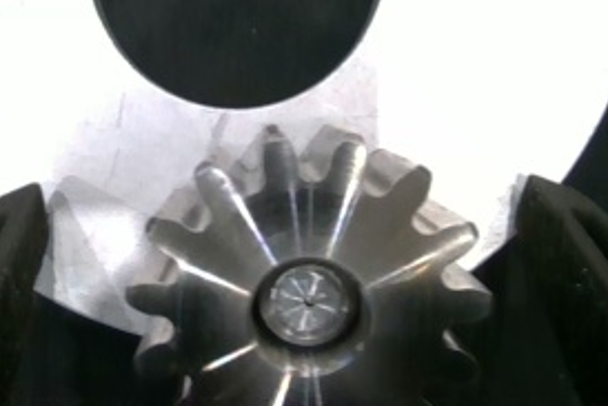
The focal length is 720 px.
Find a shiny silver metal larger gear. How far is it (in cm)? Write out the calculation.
Pixel: (309, 293)
Opposite edges: (164, 257), (471, 360)
Apparent size = sqrt((471 - 164)^2 + (360 - 257)^2) = 324 px
Actual size: about 4.7 cm
Depth = focal length * actual size / apparent size = 720 * 4.7 / 324 = 10.4 cm
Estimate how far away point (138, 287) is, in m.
0.112
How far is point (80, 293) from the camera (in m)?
0.132
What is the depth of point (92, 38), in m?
0.124
